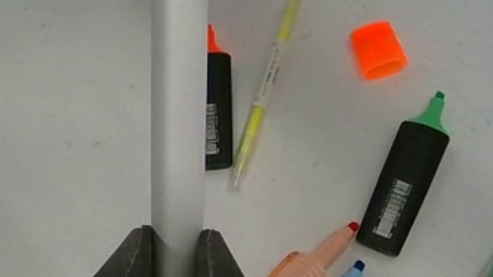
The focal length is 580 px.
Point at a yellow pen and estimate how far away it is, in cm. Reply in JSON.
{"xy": [255, 119], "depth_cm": 34.9}
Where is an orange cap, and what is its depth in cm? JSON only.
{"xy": [376, 49], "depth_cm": 34.5}
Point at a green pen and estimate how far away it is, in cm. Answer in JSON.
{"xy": [492, 276], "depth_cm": 29.5}
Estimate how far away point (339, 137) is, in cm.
34.2
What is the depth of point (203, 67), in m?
0.13
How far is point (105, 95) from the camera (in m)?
0.39
